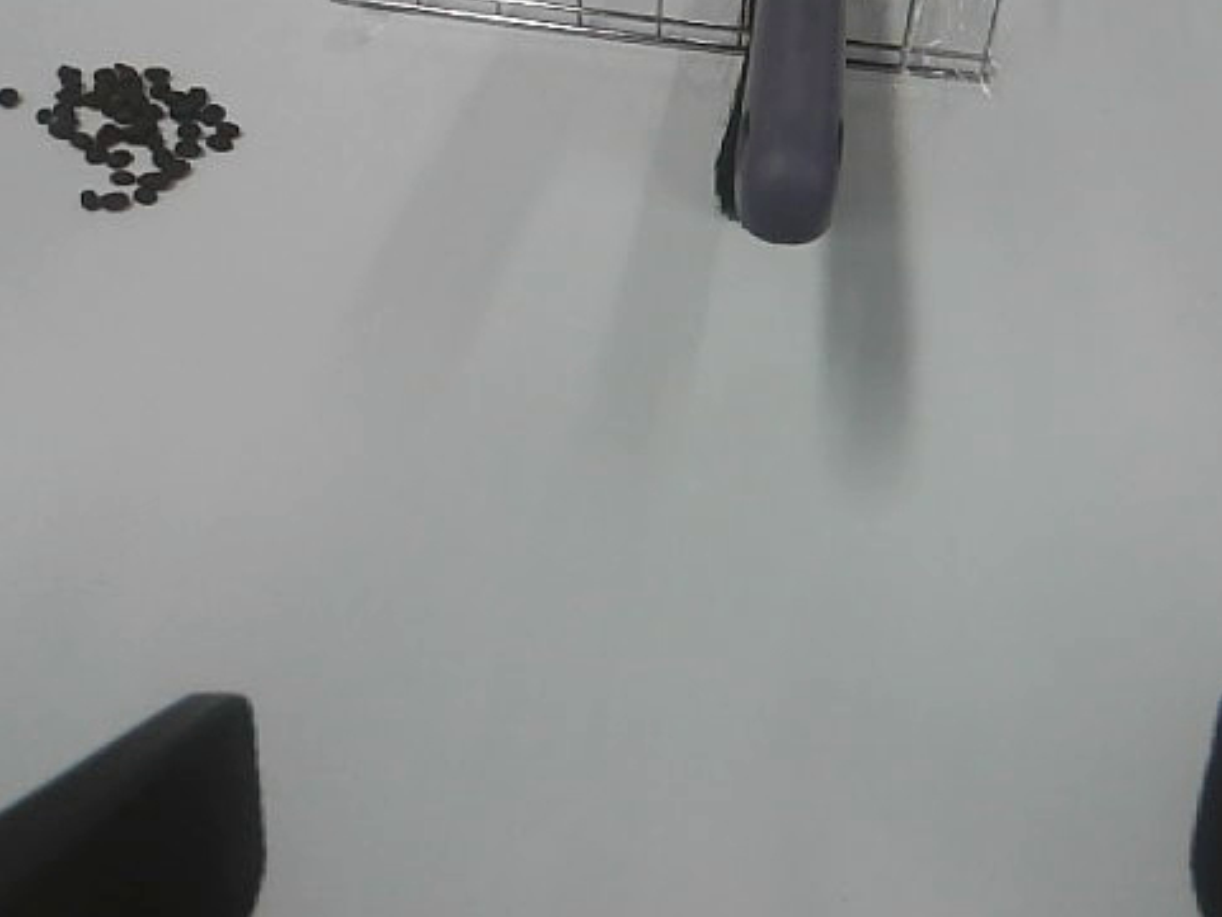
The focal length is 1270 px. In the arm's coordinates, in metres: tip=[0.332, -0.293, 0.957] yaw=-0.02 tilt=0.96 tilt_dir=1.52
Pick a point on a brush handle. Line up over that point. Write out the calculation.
Brush handle: pixel (796, 67)
Going straight down, the gripper lands: below the picture
Error right in the picture ≈ 0.027 m
Error up in the picture ≈ 0.233 m
Picture right, in the arm's axes = (cos(yaw), sin(yaw)) = (cos(-0.02), sin(-0.02)) = (1.000, -0.020)
Picture up, in the arm's axes = (-sin(yaw), cos(yaw)) = (0.020, 1.000)
Move = error right · picture right + error up · picture up = 0.027 · (1.000, -0.020) + 0.233 · (0.020, 1.000) = (0.032, 0.232) m
Target = tip + move = (0.332, -0.293) + (0.032, 0.232) = (0.364, -0.061) m
Length of the move = √(0.032² + 0.232²) = 0.234 m
Lined up to begin with (within 0.02 m)? 0.234 ≥ 0.02, so no
